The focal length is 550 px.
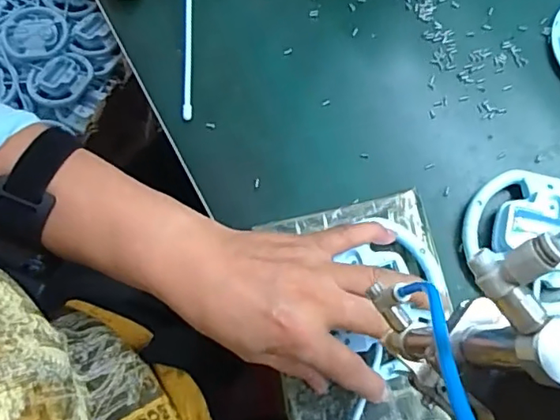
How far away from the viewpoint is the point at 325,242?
341 mm

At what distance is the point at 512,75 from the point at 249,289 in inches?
11.05

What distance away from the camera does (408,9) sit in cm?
44.9

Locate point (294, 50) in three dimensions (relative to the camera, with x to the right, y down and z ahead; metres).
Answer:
(0.013, -0.133, 0.448)

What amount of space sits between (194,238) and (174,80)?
0.578 feet

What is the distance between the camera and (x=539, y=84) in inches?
16.69

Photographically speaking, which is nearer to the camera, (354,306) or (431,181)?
(354,306)

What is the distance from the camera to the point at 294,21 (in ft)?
1.50

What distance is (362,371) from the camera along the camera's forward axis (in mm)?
323

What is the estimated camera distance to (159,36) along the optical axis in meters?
0.45

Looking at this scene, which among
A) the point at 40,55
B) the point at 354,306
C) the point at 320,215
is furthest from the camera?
the point at 40,55

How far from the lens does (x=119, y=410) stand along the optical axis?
29.9 cm

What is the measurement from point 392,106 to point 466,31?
9.4 centimetres

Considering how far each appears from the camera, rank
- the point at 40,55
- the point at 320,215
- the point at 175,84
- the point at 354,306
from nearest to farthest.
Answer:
1. the point at 354,306
2. the point at 320,215
3. the point at 175,84
4. the point at 40,55

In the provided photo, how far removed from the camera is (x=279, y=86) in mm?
443

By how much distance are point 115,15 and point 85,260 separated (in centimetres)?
23.9

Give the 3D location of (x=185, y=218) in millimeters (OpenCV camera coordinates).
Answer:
(-55, 4, 328)

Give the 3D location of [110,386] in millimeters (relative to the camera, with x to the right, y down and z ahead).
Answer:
(-93, 96, 314)

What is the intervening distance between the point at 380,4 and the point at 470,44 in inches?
3.27

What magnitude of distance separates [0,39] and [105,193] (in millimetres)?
758

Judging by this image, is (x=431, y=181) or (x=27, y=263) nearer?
(x=27, y=263)

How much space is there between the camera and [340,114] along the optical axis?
432 mm
